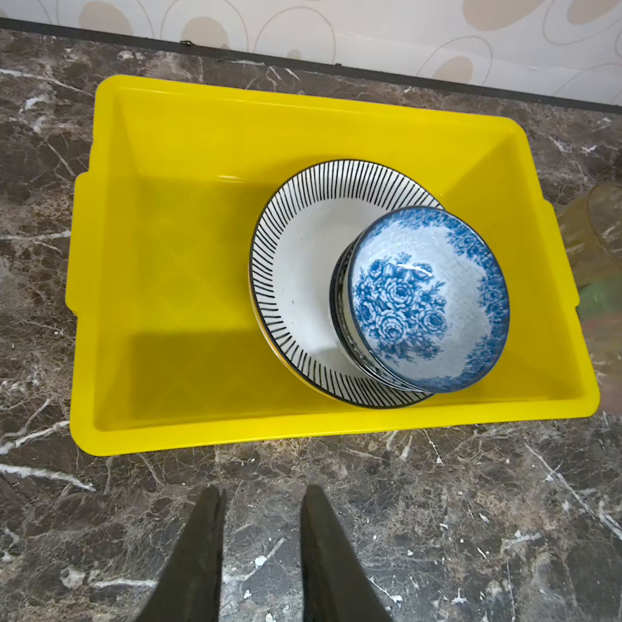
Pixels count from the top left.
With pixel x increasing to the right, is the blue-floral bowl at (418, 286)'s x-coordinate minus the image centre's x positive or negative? Positive
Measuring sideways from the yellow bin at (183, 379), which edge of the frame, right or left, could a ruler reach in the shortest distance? Left
